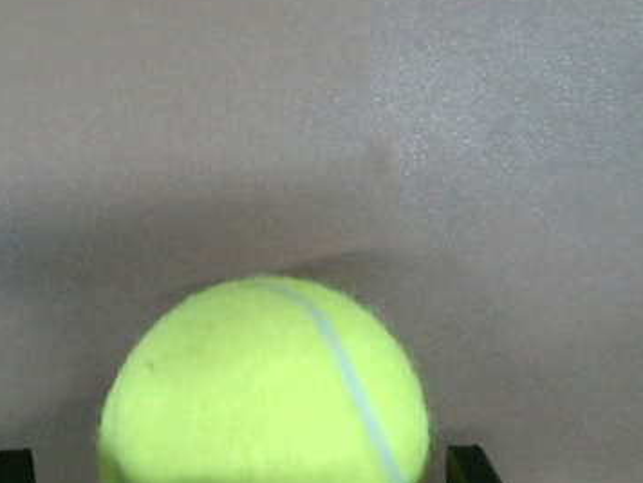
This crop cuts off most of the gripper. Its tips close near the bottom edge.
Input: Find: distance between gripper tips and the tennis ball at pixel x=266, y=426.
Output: The gap is 3.7 cm.
